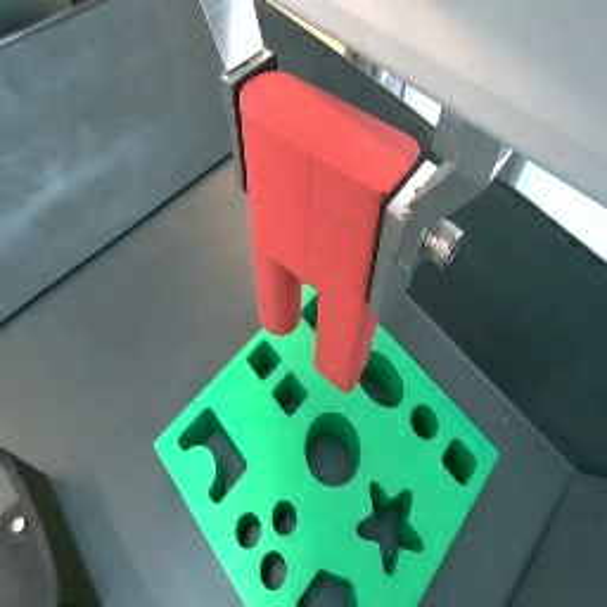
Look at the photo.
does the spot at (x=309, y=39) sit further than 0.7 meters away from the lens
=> No.
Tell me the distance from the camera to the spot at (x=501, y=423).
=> Approximately 0.408 meters.
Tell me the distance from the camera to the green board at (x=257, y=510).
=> Approximately 0.322 meters.
